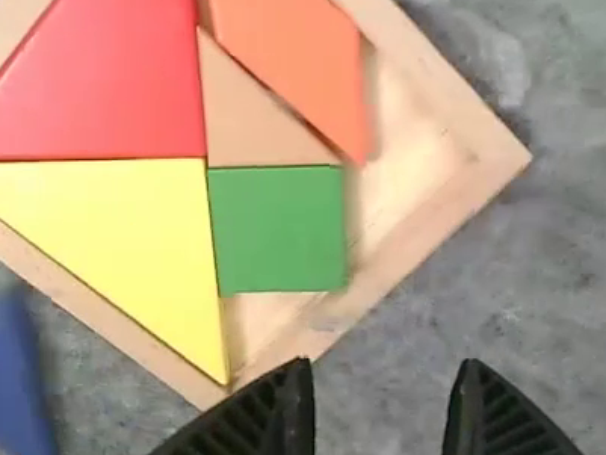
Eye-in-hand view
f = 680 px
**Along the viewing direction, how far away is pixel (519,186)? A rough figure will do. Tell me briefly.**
Pixel (519,186) lies at roughly 19 centimeters from the camera.

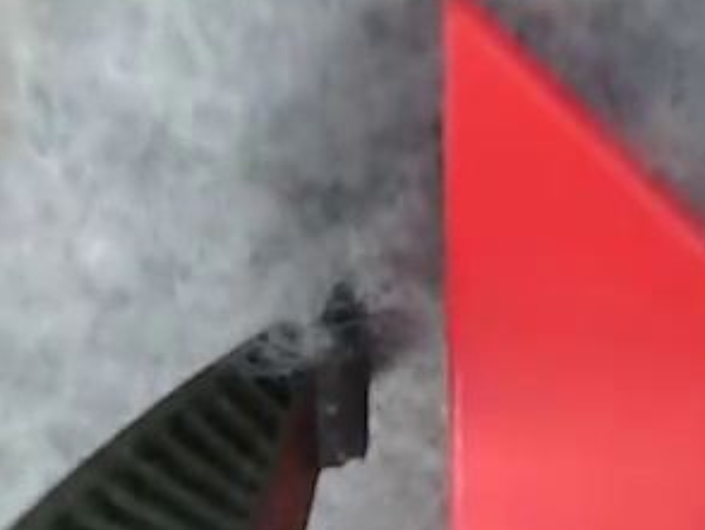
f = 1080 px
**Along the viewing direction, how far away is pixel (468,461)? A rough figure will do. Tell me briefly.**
Pixel (468,461) lies at roughly 12 centimeters from the camera.

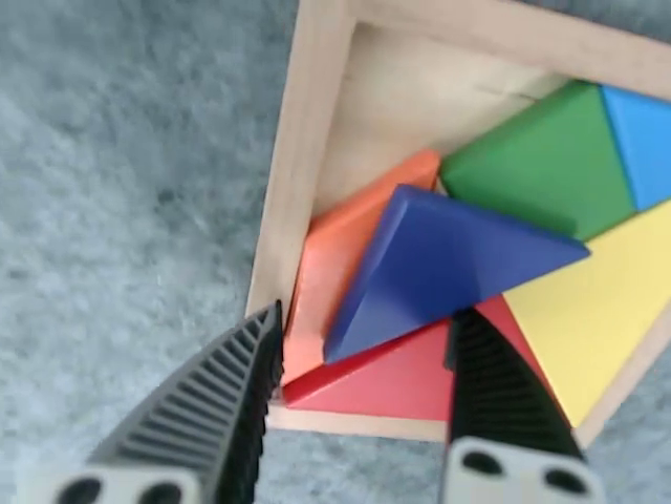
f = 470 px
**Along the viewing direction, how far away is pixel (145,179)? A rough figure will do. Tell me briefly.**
Pixel (145,179) lies at roughly 11 centimeters from the camera.

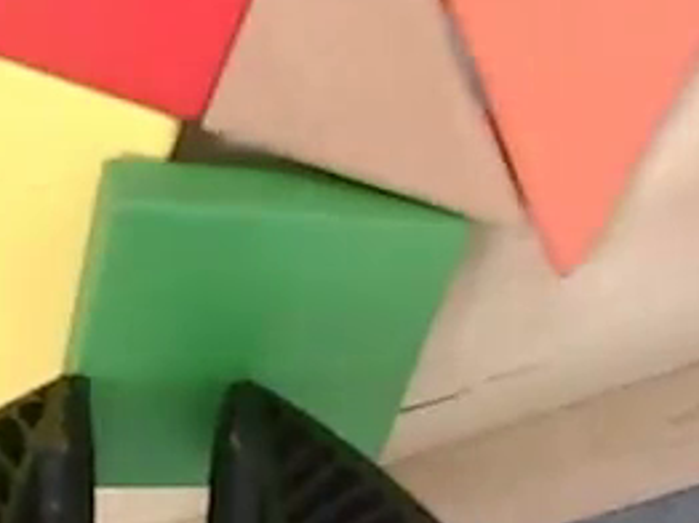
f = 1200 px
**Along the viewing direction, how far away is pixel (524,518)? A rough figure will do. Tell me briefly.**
Pixel (524,518) lies at roughly 14 centimeters from the camera.

